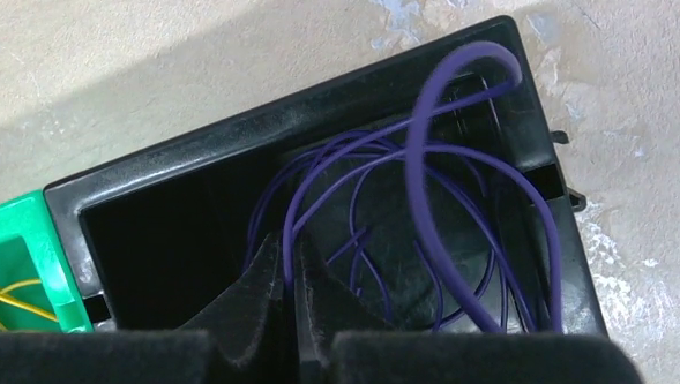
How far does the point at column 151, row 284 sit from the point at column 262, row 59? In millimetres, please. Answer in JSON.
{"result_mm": 96}
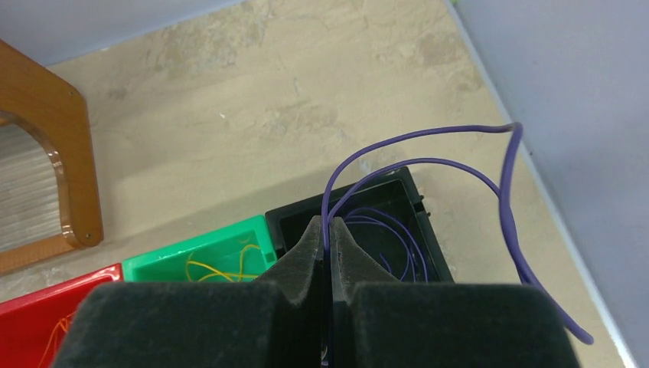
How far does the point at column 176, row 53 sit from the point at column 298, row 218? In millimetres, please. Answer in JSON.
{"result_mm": 282}
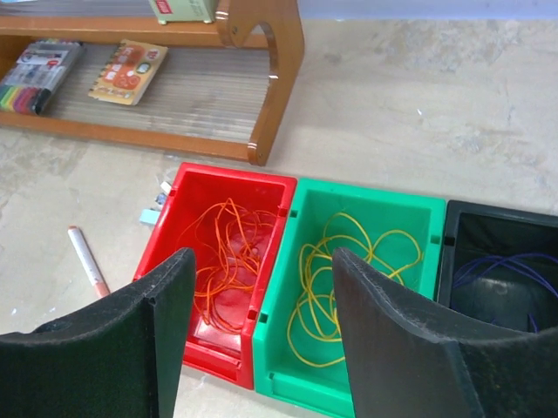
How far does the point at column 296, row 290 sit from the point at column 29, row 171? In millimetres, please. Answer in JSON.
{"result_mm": 440}
